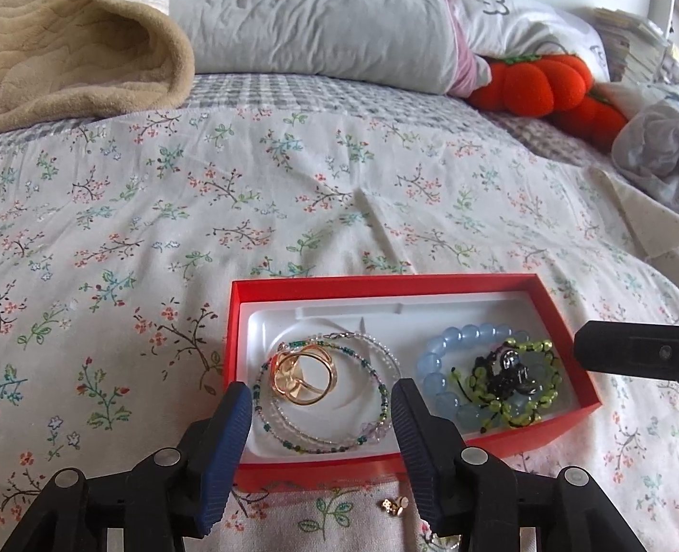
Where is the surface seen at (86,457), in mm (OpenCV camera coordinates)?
(-131, 93, 129)

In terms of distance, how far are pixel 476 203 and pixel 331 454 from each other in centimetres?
35.4

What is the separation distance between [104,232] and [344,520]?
294 millimetres

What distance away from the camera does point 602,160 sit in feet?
1.813

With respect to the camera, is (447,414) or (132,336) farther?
(132,336)

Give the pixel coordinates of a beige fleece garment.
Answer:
(60,51)

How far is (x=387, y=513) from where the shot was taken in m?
0.146

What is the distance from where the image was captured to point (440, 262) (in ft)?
0.904

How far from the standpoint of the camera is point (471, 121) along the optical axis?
1.747ft

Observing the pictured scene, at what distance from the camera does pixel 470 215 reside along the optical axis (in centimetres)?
37.7

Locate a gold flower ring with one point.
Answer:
[307,376]

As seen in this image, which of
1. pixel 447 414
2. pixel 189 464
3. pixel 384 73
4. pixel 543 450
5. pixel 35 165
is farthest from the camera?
pixel 384 73

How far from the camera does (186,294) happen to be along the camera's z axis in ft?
0.730

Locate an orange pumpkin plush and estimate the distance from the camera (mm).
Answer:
[539,85], 607 mm

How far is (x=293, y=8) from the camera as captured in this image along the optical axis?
51.2 centimetres

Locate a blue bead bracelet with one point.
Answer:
[439, 376]

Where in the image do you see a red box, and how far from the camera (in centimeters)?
(420, 283), 18.5 centimeters

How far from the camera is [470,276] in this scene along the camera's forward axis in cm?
18.7

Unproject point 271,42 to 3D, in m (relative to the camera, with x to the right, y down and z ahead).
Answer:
(-0.119, -0.433, 0.540)

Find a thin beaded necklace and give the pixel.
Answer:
[373,373]

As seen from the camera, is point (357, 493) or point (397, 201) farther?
point (397, 201)

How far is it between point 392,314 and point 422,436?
0.108m

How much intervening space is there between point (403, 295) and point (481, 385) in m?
0.064
